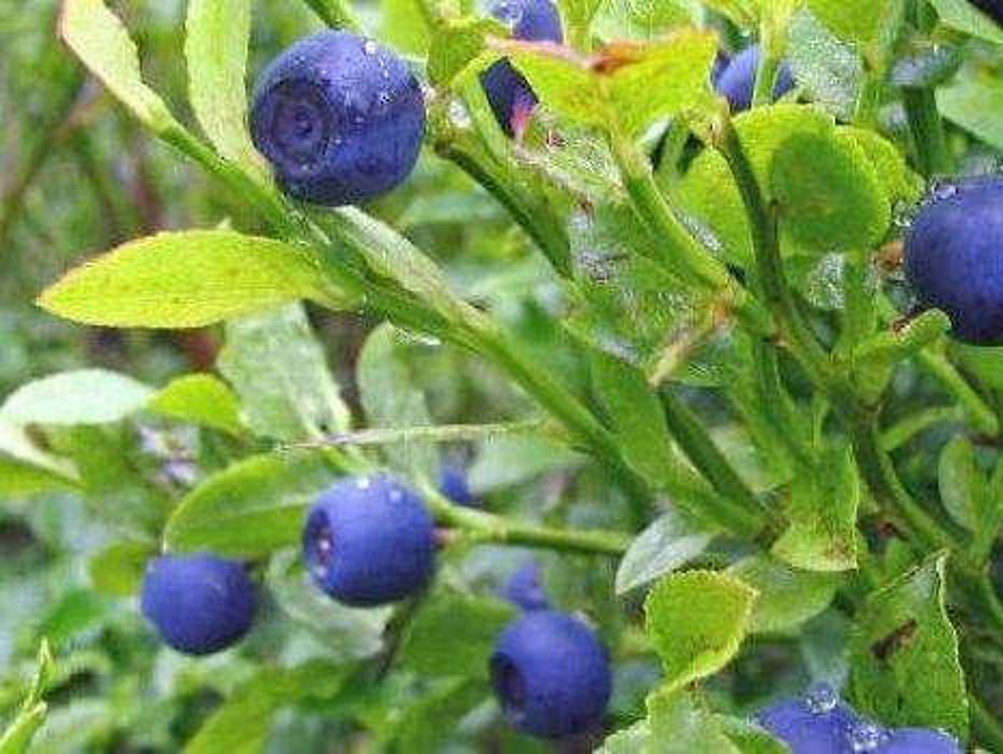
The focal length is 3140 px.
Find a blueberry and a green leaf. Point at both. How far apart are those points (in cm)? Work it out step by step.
Blueberry: at (338, 119), depth ≈ 14.2 cm
Green leaf: at (186, 281), depth ≈ 14.7 cm
Difference in the image plane ≈ 1.0 cm
Depth difference = 14.7 − 14.2 = 0.5 cm
Straight-line distance = √(difference in the image plane² + depth difference²) = √(1.0² + 0.5²) = 1.1 cm
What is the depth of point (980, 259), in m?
0.144
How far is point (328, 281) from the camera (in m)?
0.147
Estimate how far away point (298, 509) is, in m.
0.187
